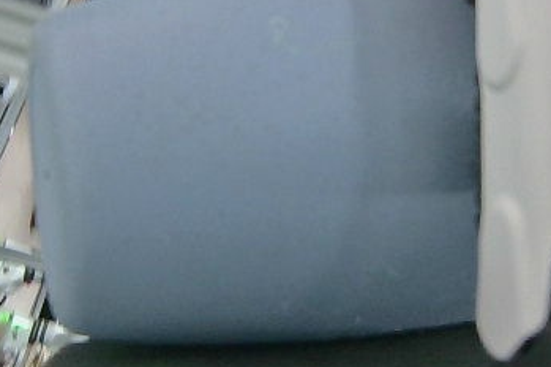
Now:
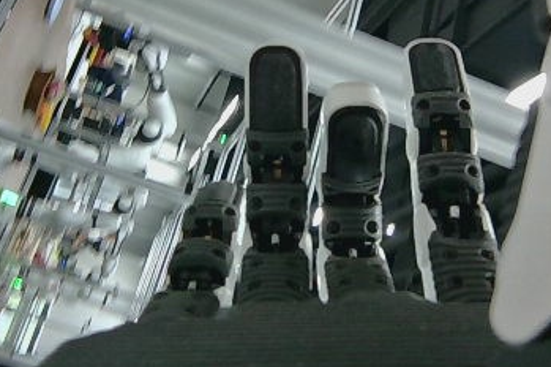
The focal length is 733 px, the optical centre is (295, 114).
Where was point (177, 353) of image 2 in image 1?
on the gripper
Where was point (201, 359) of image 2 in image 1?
on the gripper
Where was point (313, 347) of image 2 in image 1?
on the gripper
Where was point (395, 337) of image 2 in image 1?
on the gripper
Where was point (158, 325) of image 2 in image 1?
on the gripper
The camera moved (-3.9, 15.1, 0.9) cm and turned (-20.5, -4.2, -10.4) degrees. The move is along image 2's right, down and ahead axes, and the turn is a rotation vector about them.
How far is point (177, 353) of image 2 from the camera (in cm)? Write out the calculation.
Match in image 1: it moves with the camera, so can't triangulate
Estimated depth ≈ 8.8 cm
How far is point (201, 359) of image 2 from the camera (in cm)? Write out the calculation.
Match in image 1: it moves with the camera, so can't triangulate
Estimated depth ≈ 8.7 cm
